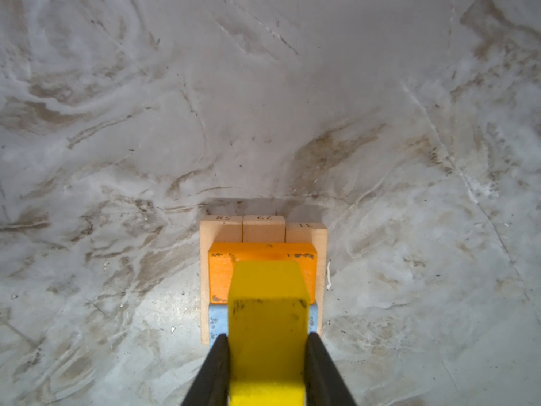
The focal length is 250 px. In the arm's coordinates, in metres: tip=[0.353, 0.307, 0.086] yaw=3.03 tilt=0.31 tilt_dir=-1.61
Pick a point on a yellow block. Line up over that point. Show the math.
Yellow block: pixel (266, 292)
Going straight down, the gripper lands at: (264, 349)
Gap right in the image ≈ 0.001 m
Gap up in the image ≈ 0.023 m
Image right, in the arm's axes = (cos(yaw), sin(yaw)) = (cos(3.03), sin(3.03)) = (-0.994, 0.111)
Image up, in the arm's axes = (-sin(yaw), cos(yaw)) = (-0.111, -0.994)
Move = gap right × image right + gap up × image up = 0.001 × (-0.994, 0.111) + 0.023 × (-0.111, -0.994) = (-0.004, -0.023) m
Target = tip + move = (0.353, 0.307) + (-0.004, -0.023) = (0.349, 0.284) m
Length of the move = √((-0.004)² + (-0.023)²) = 0.023 m
Lined up before moving (within 0.02 m)? 0.023 ≥ 0.02, so no
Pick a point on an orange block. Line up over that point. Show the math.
Orange block: pixel (222, 277)
Going straight down, the gripper lands at: (264, 349)
Gap right in the image ≈ -0.022 m
Gap up in the image ≈ 0.010 m
Image right, in the arm's axes = (cos(yaw), sin(yaw)) = (cos(3.03), sin(3.03)) = (-0.994, 0.111)
Image up, in the arm's axes = (-sin(yaw), cos(yaw)) = (-0.111, -0.994)
Move = gap right × image right + gap up × image up = -0.022 × (-0.994, 0.111) + 0.010 × (-0.111, -0.994) = (0.021, -0.012) m
Target = tip + move = (0.353, 0.307) + (0.021, -0.012) = (0.374, 0.295) m
Length of the move = √(0.021² + (-0.012)²) = 0.024 m
Lined up before moving (within 0.02 m)? 0.024 ≥ 0.02, so no
